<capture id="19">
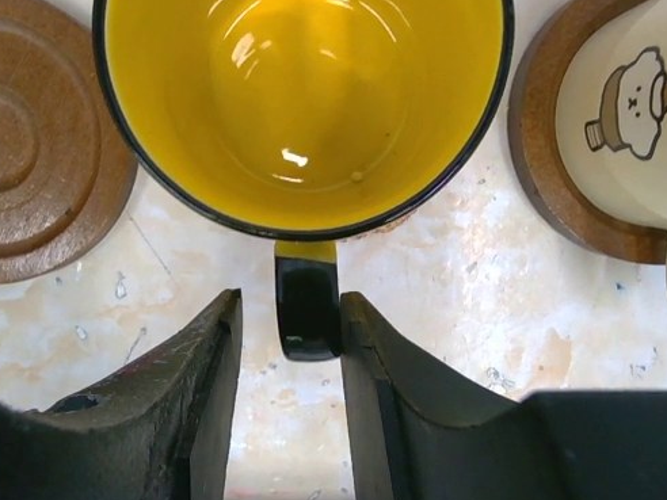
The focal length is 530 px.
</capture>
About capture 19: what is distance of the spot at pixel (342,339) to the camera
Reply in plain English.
Roughly 5.3 inches from the viewpoint.
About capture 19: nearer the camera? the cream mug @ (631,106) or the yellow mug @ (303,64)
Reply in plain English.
The cream mug is nearer the lens.
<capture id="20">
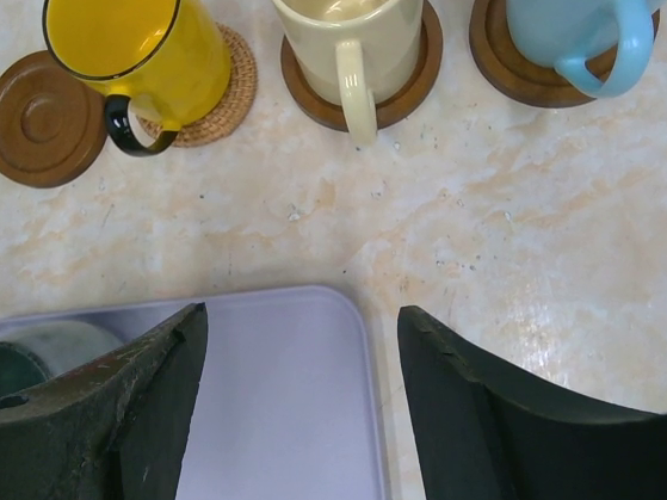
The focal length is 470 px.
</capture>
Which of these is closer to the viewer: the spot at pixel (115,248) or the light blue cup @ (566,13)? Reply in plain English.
The nearer one is the light blue cup @ (566,13).
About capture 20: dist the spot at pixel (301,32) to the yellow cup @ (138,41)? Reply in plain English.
Roughly 5.8 inches in a straight line.
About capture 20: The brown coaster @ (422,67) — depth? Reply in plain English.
About 12.2 inches from the camera.
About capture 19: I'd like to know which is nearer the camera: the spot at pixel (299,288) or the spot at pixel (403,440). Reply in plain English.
The spot at pixel (403,440) is closer.
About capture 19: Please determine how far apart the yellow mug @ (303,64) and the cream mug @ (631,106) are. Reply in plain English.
3.9 inches or so.
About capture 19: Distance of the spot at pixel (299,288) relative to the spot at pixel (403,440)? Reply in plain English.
I get 2.6 inches.
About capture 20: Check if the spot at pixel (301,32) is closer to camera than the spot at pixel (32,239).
Yes.
